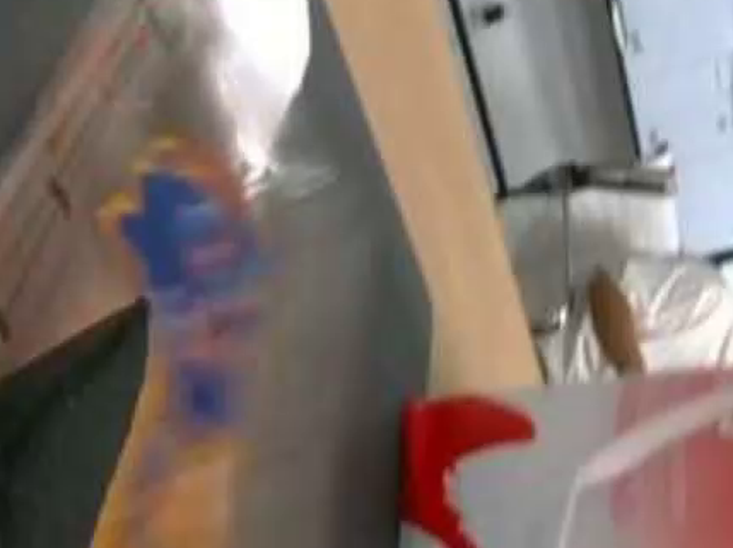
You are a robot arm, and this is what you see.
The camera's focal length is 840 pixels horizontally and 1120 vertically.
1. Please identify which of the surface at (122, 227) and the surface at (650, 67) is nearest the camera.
The surface at (122, 227)
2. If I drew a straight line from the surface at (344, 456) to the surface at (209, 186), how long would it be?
About 131 mm
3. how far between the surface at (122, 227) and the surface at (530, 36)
About 3057 mm
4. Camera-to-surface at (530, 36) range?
About 3177 mm
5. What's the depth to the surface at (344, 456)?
About 409 mm
